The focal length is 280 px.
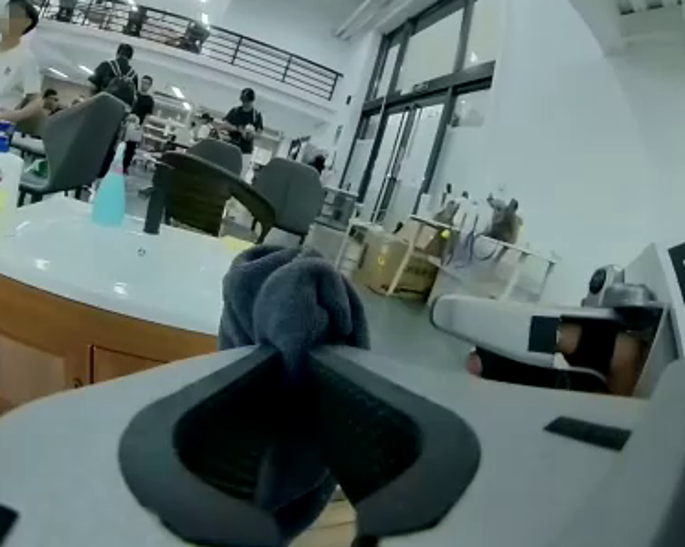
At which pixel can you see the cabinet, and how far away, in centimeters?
(61,340), 30.8 centimeters

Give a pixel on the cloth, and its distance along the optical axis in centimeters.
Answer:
[291, 300], 10.7 centimeters

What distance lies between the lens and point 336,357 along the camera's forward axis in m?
0.10

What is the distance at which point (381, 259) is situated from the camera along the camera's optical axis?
8.105 ft

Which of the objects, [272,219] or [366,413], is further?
[272,219]

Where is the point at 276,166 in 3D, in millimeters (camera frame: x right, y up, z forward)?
(-368, 606, 1458)

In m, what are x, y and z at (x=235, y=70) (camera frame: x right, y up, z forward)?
(-2.073, 4.089, 4.358)

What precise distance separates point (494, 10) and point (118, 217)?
4471 millimetres

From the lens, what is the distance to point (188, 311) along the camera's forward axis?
1.258 feet

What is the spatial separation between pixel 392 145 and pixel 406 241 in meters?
2.34

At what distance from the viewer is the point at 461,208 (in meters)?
1.85

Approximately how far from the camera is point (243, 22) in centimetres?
395.8

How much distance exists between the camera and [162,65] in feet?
12.24

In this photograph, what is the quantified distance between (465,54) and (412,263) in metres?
2.97

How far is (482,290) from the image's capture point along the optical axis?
209.8 cm

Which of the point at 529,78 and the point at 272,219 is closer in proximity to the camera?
the point at 272,219

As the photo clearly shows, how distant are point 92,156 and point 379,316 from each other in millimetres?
1935

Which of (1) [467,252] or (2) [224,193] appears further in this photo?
(1) [467,252]

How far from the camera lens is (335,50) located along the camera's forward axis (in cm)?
491.1
